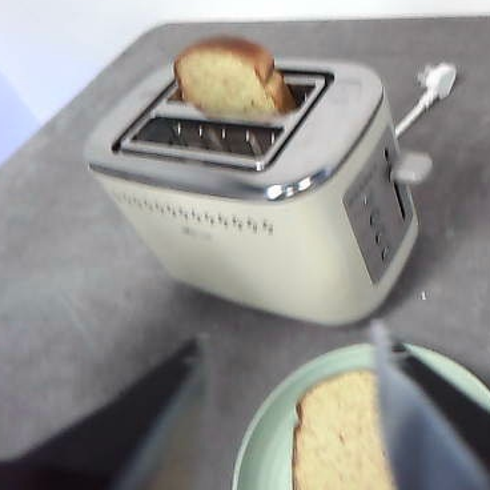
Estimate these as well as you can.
The forward distance from the fingertips along the tool axis to the plate at pixel (260, 450) is 0.27 meters.
The along-axis distance from the fingertips to the bread at pixel (345, 462) works out to 0.23 meters.
The left-right offset of the bread at pixel (345, 462) with respect to the end effector is 0.03 meters to the right.
The vertical component of the bread at pixel (345, 462)'s offset from the gripper axis, in the wrist image, is 0.23 meters down.
The side offset from the fingertips to the plate at pixel (260, 450) works out to 0.03 meters to the left.
